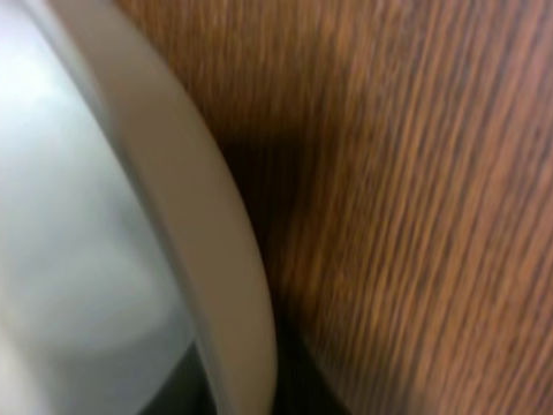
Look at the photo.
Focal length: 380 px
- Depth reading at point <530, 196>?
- Around 6.8 centimeters.
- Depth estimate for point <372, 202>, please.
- Point <372, 202> sits about 7.8 centimeters away.
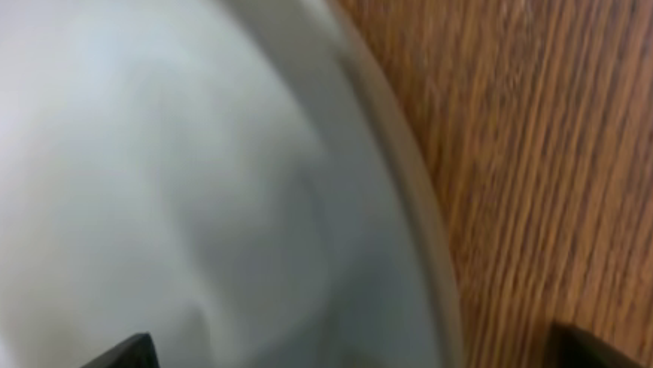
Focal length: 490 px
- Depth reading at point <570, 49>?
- Around 8.4 centimeters.
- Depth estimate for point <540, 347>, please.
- Point <540, 347> sits about 9.7 centimeters away.
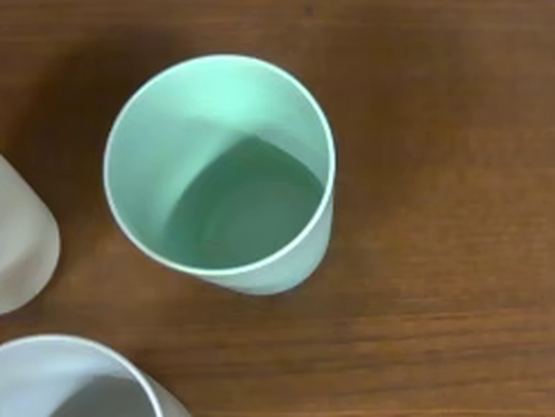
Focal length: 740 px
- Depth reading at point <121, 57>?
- Around 37.7 centimeters.
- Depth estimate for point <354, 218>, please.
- Point <354, 218> sits about 32.9 centimeters away.
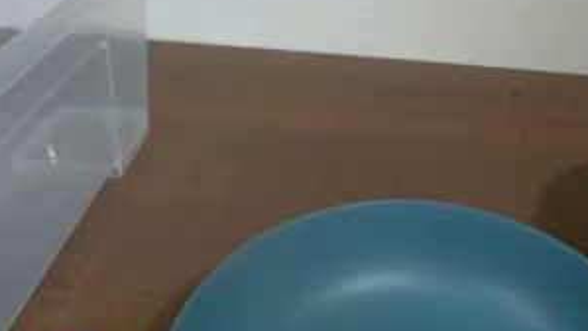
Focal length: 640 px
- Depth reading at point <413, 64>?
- Around 60.0 centimeters.
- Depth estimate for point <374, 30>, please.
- Point <374, 30> sits about 60.1 centimeters away.
